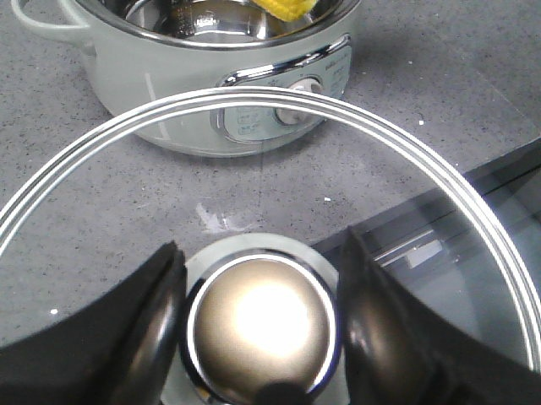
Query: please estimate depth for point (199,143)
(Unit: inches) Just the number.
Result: 13.0
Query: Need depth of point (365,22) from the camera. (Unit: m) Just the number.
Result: 0.505
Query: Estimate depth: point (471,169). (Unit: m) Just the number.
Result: 0.394
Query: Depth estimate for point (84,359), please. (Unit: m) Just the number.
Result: 0.066
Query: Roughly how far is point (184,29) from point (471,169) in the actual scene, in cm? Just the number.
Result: 31.2
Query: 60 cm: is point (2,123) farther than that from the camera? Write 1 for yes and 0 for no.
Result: 0
